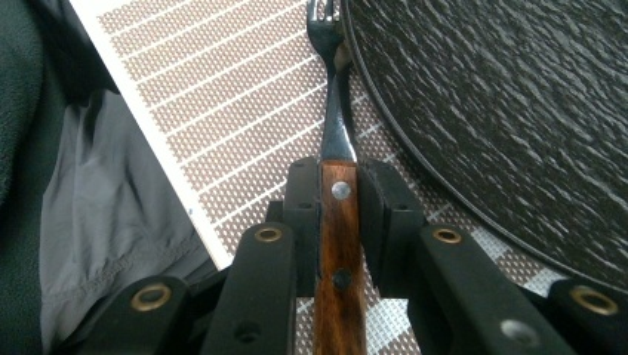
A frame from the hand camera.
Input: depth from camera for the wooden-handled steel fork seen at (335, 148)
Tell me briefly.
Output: I'd estimate 10.0 centimetres.
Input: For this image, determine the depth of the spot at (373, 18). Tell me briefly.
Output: It's about 11.0 centimetres away.
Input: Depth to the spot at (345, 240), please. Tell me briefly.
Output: The depth is 9.0 centimetres.
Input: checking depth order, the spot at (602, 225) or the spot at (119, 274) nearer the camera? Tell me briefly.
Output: Looks like the spot at (602, 225).
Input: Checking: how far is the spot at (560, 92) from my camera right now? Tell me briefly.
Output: It's roughly 11.7 centimetres from the lens.
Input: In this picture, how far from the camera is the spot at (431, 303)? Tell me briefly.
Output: The spot at (431, 303) sits about 6.3 centimetres away.
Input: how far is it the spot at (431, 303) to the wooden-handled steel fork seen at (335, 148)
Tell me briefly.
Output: My estimate is 5.3 centimetres.
